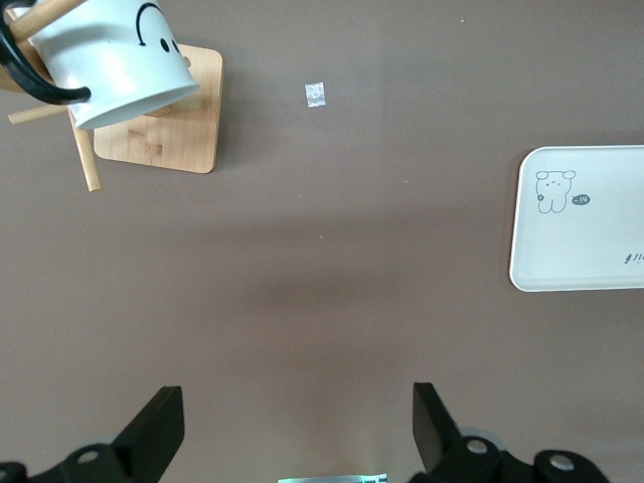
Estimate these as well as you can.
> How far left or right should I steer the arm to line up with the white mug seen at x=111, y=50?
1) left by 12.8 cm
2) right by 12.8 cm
1
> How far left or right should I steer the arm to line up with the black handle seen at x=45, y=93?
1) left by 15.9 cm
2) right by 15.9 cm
1
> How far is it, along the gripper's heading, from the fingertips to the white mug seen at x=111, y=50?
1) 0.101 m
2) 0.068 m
1
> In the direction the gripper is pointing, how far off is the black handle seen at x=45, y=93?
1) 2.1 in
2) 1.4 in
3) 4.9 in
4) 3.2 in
4
